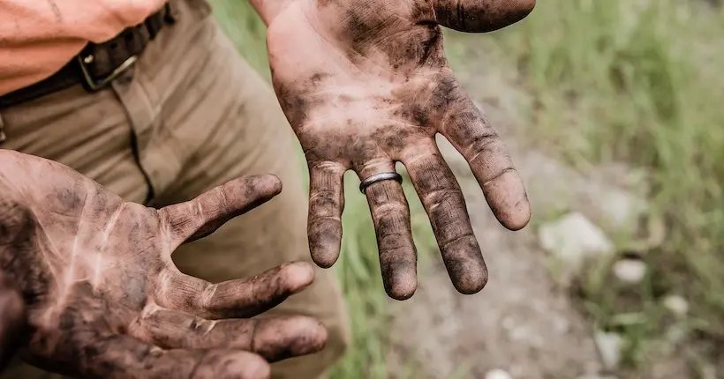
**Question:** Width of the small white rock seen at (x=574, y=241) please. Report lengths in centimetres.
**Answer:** ~8.2 cm.

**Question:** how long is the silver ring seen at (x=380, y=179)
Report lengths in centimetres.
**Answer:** ~2.6 cm.

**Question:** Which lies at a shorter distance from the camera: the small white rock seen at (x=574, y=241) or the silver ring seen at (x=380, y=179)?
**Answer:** The silver ring.

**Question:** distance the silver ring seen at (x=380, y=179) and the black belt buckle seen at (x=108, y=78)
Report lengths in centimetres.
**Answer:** ~19.6 cm.

